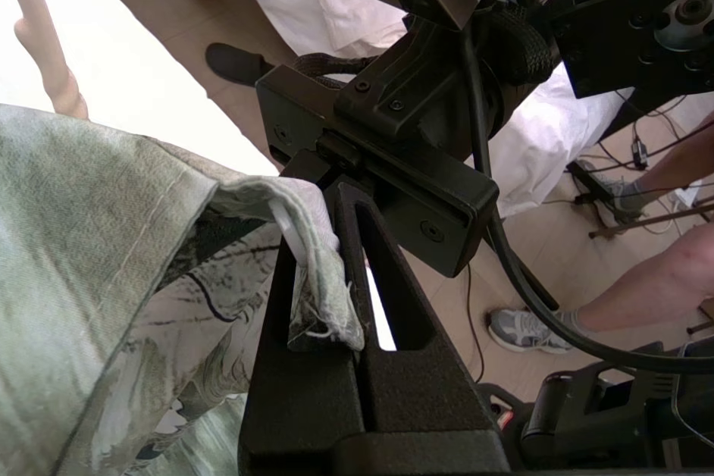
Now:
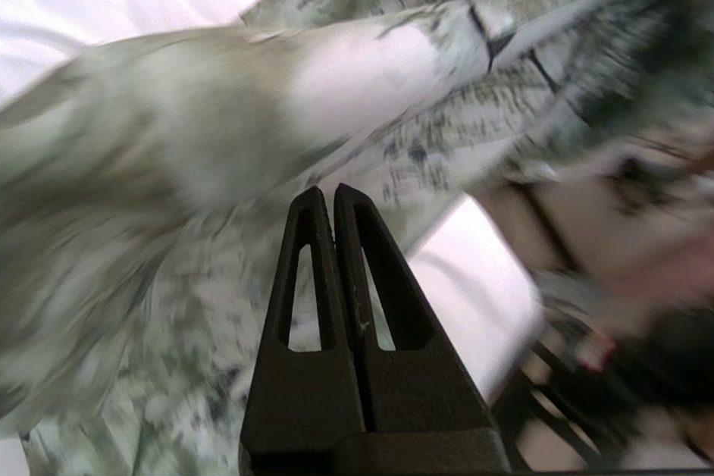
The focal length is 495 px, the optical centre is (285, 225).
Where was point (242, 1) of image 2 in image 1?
hidden
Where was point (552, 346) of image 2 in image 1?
hidden
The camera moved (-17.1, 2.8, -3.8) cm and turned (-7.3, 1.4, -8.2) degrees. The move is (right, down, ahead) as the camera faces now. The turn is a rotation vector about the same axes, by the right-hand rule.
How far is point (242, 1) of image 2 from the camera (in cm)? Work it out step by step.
Match in image 1: hidden, so can't triangulate
Estimated depth ≈ 55.3 cm
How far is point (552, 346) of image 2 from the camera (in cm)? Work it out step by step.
Match in image 1: hidden, so can't triangulate
Estimated depth ≈ 58.3 cm
